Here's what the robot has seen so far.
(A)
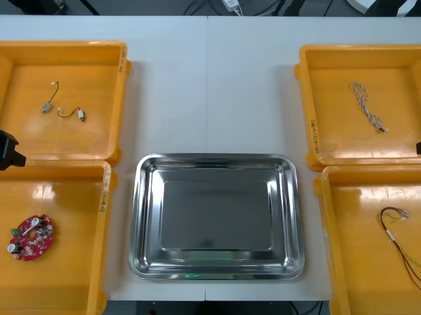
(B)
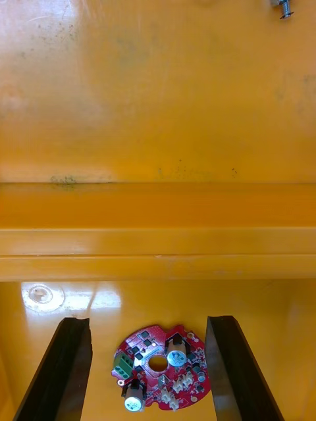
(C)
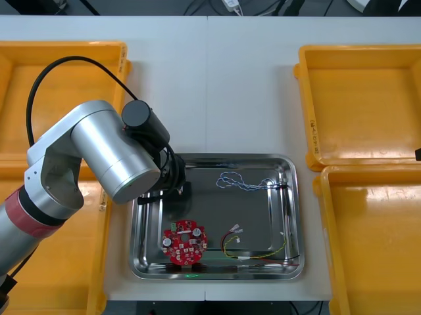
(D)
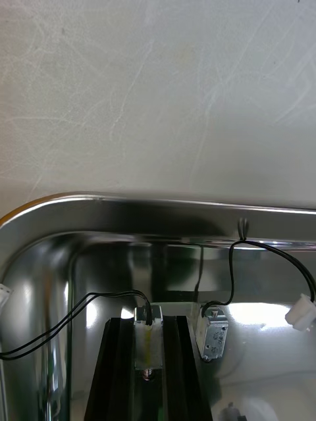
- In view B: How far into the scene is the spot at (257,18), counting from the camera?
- I'd estimate 15.0 cm.
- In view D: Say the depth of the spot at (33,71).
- It's 9.1 cm away.
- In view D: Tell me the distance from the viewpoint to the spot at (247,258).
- Looks like 12.1 cm.
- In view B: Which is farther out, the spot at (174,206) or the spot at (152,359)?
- The spot at (152,359) is farther.
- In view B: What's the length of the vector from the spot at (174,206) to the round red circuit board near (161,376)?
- It comes to 17.6 cm.
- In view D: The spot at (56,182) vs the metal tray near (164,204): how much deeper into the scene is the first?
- by 2.7 cm
